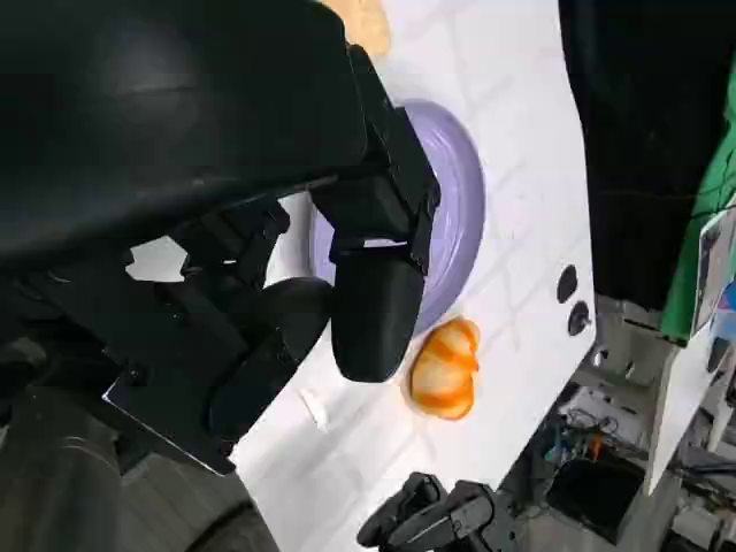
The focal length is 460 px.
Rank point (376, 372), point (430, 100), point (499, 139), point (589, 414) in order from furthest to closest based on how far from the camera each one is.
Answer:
point (589, 414) > point (499, 139) > point (430, 100) > point (376, 372)

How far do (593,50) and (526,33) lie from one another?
0.43 meters

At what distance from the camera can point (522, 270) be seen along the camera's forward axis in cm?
57.0

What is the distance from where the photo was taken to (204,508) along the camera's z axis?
1.17 meters

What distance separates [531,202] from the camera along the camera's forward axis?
1.802 ft

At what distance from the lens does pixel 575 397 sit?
2287mm

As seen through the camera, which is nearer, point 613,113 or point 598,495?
point 613,113

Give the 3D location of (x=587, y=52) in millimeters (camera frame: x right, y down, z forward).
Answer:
(383, -408, 806)

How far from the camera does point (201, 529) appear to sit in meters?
1.17

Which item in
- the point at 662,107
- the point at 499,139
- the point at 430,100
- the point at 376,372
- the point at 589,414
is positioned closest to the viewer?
the point at 376,372

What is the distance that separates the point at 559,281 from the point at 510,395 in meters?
0.18

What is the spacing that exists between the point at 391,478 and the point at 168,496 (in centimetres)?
86.5

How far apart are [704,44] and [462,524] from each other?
79.9cm

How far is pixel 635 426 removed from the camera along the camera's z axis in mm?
2220

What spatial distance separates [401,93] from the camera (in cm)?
36.9

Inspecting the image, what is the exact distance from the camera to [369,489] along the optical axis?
454 mm

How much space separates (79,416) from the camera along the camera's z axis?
0.46 meters

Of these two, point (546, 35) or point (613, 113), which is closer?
point (546, 35)

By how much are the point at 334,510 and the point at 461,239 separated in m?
0.28

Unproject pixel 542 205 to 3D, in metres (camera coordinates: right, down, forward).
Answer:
(0.211, -0.092, 0.568)

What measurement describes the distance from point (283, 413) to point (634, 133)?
80.8 cm

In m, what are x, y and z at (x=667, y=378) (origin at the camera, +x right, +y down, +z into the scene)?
(0.676, 0.234, 1.033)
